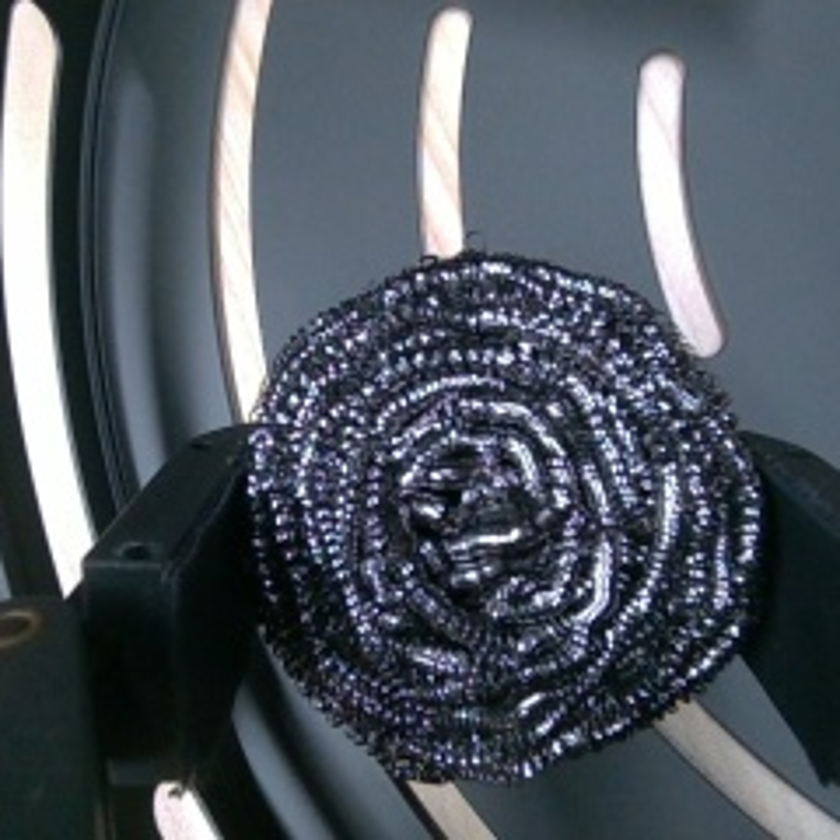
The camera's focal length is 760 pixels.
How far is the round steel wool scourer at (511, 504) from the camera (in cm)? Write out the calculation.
Physical size ≈ 4.7 cm
Edge pixels: (262, 608), (731, 413)
Size in pixels = √((731 - 262)² + (608 - 413)²) = 508 px
Distance from the camera = focal length × physical size / size in pixels = 760 × 4.7 / 508 = 7.0 cm
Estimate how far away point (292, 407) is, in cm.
7.1
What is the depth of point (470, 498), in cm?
6.5
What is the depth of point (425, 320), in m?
0.070
